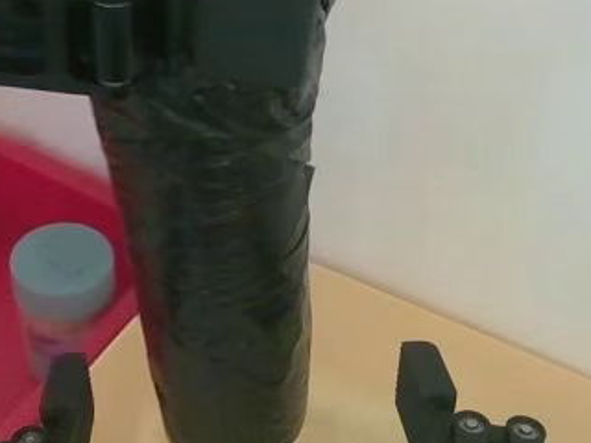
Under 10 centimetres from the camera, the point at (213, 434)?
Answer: no
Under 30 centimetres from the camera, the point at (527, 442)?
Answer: yes
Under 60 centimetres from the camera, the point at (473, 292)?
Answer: yes
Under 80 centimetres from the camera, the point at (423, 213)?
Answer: yes
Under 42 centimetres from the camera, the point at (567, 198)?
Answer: yes
